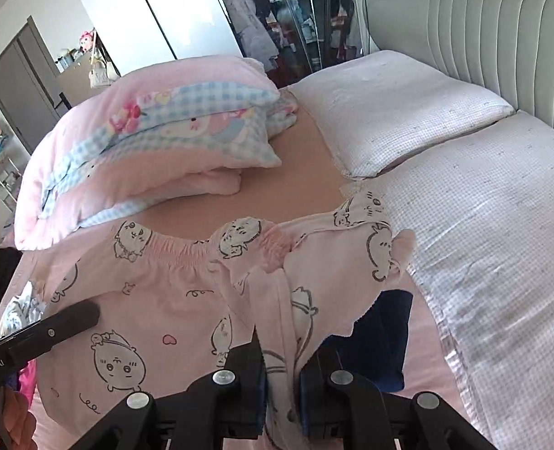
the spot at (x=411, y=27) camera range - 24.0 in
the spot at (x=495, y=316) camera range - 7.8 in
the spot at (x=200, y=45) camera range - 51.4 in
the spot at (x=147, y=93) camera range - 19.1 in
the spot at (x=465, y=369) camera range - 7.8 in
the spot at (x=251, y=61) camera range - 19.5 in
